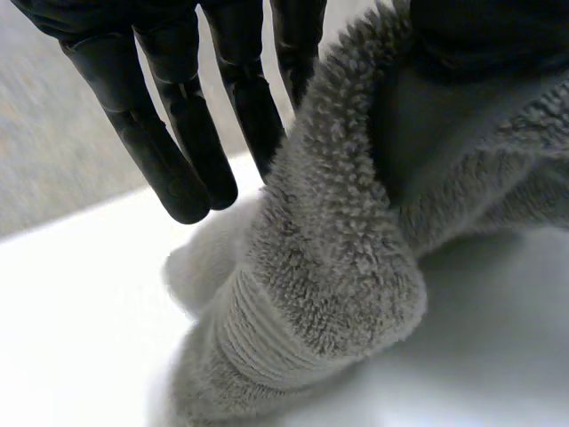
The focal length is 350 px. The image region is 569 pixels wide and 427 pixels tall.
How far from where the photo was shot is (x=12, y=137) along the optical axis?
576 mm

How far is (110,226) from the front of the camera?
517mm

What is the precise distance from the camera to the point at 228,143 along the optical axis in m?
0.749

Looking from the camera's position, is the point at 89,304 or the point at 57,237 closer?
the point at 89,304

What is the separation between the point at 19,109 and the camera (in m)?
0.571

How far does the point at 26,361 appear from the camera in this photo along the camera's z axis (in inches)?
10.21

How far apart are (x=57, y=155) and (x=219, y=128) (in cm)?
30.0

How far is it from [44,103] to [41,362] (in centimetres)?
49.9

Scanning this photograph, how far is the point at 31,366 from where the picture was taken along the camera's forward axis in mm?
253

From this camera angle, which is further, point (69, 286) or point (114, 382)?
point (69, 286)

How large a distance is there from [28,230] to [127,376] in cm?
53.2

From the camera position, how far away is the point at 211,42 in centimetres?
67.5

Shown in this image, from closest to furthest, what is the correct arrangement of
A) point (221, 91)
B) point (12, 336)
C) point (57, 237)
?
point (12, 336) → point (57, 237) → point (221, 91)

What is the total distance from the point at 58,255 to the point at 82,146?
0.255 m

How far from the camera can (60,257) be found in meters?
0.447

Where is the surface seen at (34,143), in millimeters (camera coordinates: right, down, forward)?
(-430, -125, 592)

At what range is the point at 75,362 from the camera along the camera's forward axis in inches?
9.73

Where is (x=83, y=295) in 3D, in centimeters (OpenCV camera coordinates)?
(-19.6, 7.7, 33.6)

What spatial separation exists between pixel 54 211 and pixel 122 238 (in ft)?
0.901

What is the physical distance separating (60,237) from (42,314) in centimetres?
24.3

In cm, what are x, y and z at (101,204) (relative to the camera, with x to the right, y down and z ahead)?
(-34.8, -2.3, 65.9)

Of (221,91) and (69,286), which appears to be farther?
(221,91)

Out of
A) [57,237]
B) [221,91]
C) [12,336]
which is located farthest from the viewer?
[221,91]
